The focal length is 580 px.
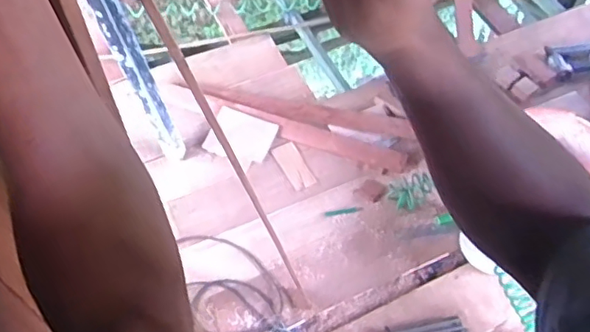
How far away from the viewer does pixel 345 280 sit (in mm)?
1621

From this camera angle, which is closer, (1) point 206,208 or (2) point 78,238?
(2) point 78,238

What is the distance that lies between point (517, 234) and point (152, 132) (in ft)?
4.928

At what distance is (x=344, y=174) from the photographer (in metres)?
1.799

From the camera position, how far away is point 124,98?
1699 mm

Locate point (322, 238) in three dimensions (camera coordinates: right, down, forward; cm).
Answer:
(8.0, 21.1, 169.0)

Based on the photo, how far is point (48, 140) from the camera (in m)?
0.326

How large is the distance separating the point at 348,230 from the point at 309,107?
466 mm

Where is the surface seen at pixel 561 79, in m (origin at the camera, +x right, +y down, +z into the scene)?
(0.906, -0.295, 1.965)

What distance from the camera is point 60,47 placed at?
33.6 centimetres

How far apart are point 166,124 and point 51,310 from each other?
4.591 feet

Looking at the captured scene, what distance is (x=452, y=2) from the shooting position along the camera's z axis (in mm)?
2326

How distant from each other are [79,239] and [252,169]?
60.06 inches

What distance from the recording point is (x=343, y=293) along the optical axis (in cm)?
160.1

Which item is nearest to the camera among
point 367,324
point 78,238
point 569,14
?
point 78,238

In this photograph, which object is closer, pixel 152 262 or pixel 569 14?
pixel 152 262

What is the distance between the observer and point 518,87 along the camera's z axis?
1905 mm

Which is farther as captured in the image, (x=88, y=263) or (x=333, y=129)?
(x=333, y=129)

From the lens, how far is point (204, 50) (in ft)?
7.164

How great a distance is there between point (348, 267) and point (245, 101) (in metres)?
0.722

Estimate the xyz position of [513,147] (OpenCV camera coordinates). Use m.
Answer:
(0.143, -0.012, 0.376)

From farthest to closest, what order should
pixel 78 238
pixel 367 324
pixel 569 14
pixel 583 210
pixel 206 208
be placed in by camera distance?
pixel 569 14 → pixel 206 208 → pixel 367 324 → pixel 583 210 → pixel 78 238

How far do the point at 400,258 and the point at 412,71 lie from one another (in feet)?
4.490
